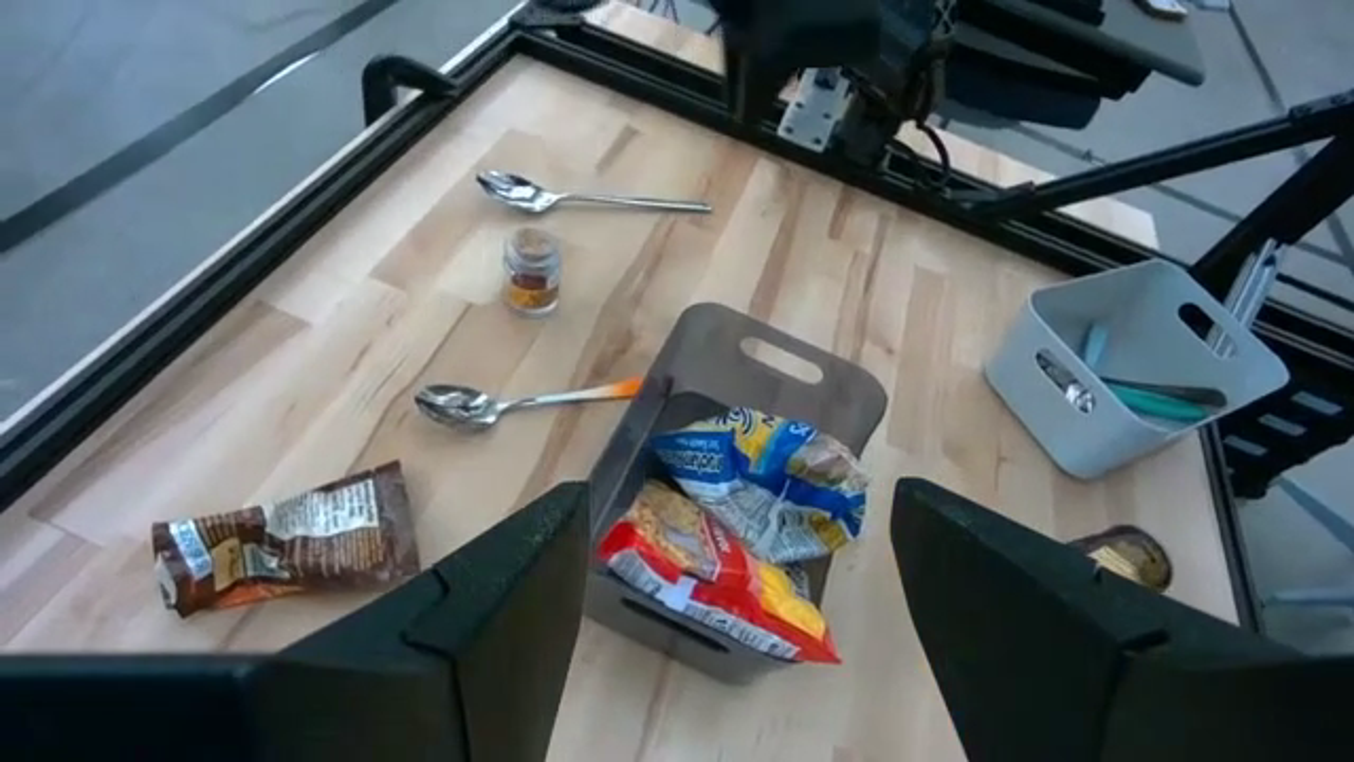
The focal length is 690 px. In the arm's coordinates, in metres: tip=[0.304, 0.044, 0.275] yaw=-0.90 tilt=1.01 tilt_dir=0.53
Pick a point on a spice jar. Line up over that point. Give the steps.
Spice jar: pixel (534, 246)
Spot straight below the gripper: below the picture
Offset right in the picture ≈ -0.062 m
Offset up in the picture ≈ 0.307 m
Picture right, in the arm's axes = (cos(yaw), sin(yaw)) = (cos(-0.90), sin(-0.90)) = (0.622, -0.783)
Picture up, in the arm's axes = (-sin(yaw), cos(yaw)) = (0.783, 0.622)
Move = offset right × picture right + offset up × picture up = -0.062 × (0.622, -0.783) + 0.307 × (0.783, 0.622) = (0.202, 0.239) m
Target = tip + move = (0.304, 0.044) + (0.202, 0.239) = (0.506, 0.283) m
Length of the move = √(0.202² + 0.239²) = 0.313 m
Lined up already (within 0.02 m)? 0.313 ≥ 0.02, so no
